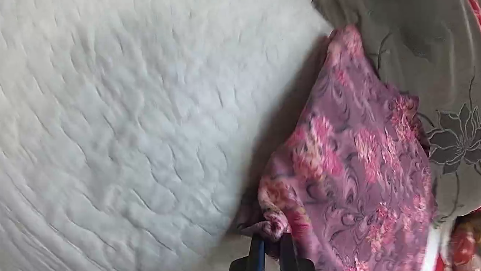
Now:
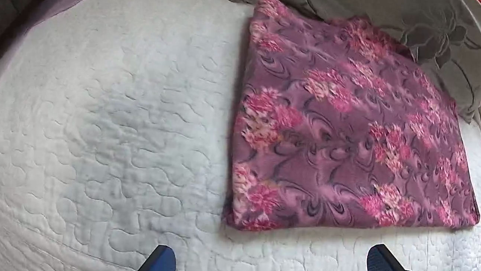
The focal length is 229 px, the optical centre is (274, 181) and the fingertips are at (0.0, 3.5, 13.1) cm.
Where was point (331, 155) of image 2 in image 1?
[343, 218]
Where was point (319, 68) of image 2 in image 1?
[366, 127]
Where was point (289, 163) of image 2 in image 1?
[310, 207]
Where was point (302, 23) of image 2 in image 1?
[367, 72]
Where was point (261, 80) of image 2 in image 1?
[325, 107]
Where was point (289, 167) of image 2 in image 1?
[309, 211]
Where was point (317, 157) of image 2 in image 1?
[333, 214]
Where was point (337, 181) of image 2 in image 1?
[334, 244]
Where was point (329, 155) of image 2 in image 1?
[342, 217]
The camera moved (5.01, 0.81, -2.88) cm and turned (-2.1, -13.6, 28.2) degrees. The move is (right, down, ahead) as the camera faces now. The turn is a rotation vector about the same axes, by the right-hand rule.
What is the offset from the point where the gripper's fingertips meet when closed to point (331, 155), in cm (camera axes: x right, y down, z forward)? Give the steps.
Match in image 1: (343, 218)
Lens distortion: small
Corrected for the turn = (343, 218) rotated by (2.1, 13.6, -28.2) degrees = (414, 158)
Parallax in x = 414 - 331 = 83 px
Pixels from centre = 414 - 274 = 140 px
Depth = (focal length * move right - pixels from centre * move ahead) / parallax = (229 * 5.01 - 140 * (-2.88)) / 83 = (1147.29 - (-403.2)) / 83 = 1550.49 / 83 = 18.7 cm
Right of the camera ≈ 4.8 cm
Down from the camera ≈ -2.2 cm
From the fingertips = (right, down, depth) - fingertips = (4.8, -2.2, 18.7) - (0.0, 3.5, 13.1) = (4.8, -5.7, 5.6) cm
Between the fingers? no
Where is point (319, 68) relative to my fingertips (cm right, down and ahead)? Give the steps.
Match in image 1: (366, 127)
Lens distortion: large, but it mostly cancels out here
Corrected for the turn = (366, 127) rotated by (2.1, 13.6, -28.2) degrees = (390, 55)
Parallax in x = 390 - 319 = 71 px
Pixels from centre = 390 - 274 = 116 px
Depth = (focal length * move right - pixels from centre * move ahead) / parallax = (229 * 5.01 - 116 * (-2.88)) / 71 = (1147.29 - (-334.08)) / 71 = 1481.37 / 71 = 20.9 cm
Right of the camera ≈ 4.5 cm
Down from the camera ≈ -11.5 cm
From the fingertips = (right, down, depth) - fingertips = (4.5, -11.5, 20.9) - (0.0, 3.5, 13.1) = (4.5, -15.0, 7.8) cm
Between the fingers? no
